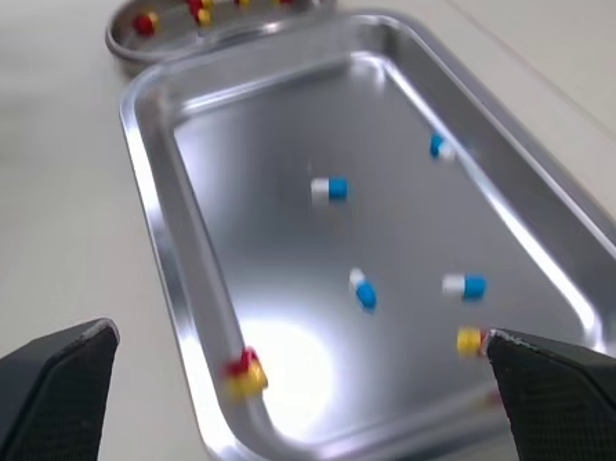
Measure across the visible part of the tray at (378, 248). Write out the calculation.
Real size ≈ 21.1 cm
Edges: (171, 306), (582, 191)
Size in pixels = sqrt((582 - 171)^2 + (306 - 191)^2) = 427 px
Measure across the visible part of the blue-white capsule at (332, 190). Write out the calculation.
Real size ≈ 2.1 cm
Edges: (311, 190), (347, 190)
Size in pixels = 347 - 311 = 36 px
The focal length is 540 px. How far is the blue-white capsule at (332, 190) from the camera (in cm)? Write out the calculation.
Distance = focal length * real size / size in pixels = 540 * 2.1 / 36 = 31.5 cm
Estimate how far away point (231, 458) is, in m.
0.210
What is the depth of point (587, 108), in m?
0.363
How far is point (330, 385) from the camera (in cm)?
24.9
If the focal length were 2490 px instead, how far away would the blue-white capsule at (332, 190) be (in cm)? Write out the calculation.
Distance = focal length * real size / size in pixels = 2490 * 2.1 / 36 = 145.2 cm
